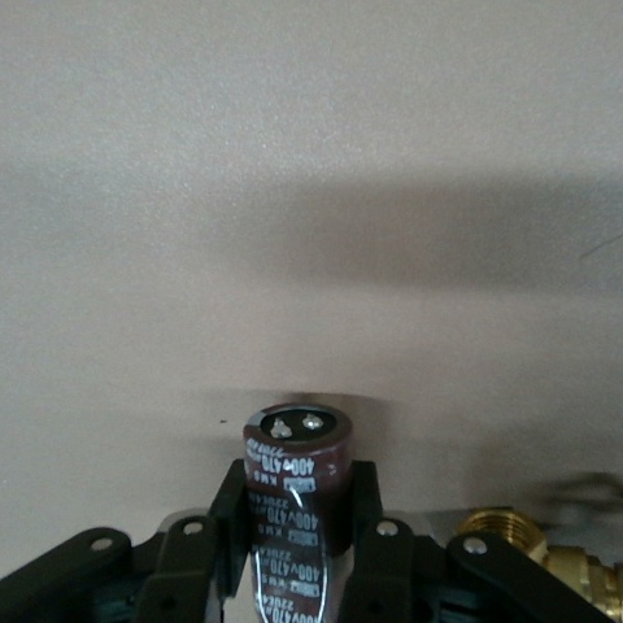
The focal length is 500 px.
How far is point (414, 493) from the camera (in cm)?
16.7
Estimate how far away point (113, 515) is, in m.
0.182
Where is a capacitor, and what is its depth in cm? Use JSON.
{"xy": [299, 460], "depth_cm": 12.6}
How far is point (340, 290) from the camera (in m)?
0.154
